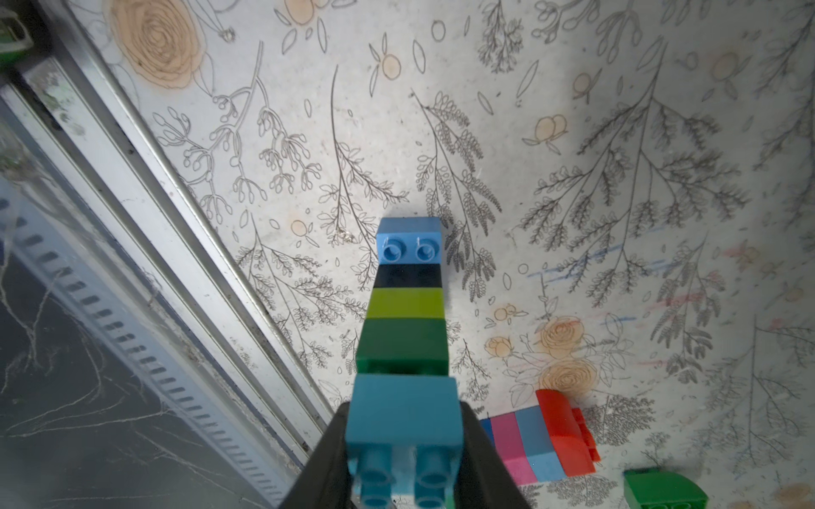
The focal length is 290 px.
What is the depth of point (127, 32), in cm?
12.4
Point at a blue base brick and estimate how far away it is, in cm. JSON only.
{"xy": [386, 440], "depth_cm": 6.9}
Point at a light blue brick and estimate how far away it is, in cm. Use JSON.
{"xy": [408, 237], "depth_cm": 13.3}
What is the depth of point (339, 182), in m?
0.148
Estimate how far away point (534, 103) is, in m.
0.126
